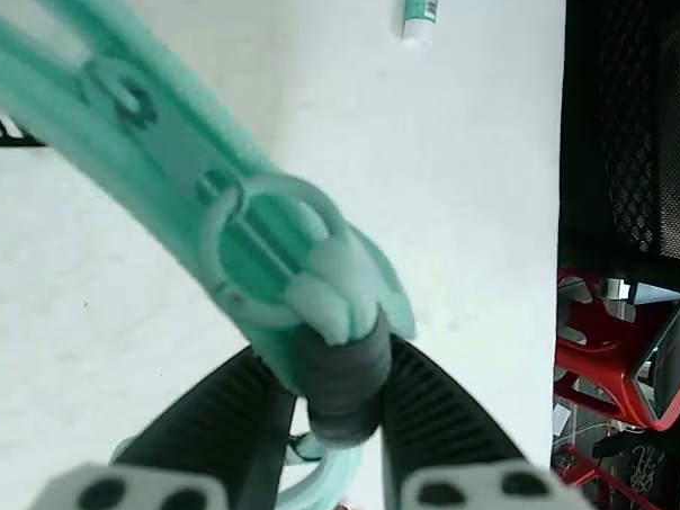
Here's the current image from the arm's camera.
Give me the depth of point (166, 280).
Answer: Relative to the camera, point (166, 280) sits at a depth of 305 millimetres.
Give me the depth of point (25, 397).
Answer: Relative to the camera, point (25, 397) sits at a depth of 278 millimetres.
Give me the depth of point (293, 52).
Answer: Relative to the camera, point (293, 52) sits at a depth of 323 millimetres.
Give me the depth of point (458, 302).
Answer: Relative to the camera, point (458, 302) sits at a depth of 464 millimetres.
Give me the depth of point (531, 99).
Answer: Relative to the camera, point (531, 99) sits at a depth of 469 millimetres.
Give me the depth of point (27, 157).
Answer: Relative to the camera, point (27, 157) sits at a depth of 254 millimetres.
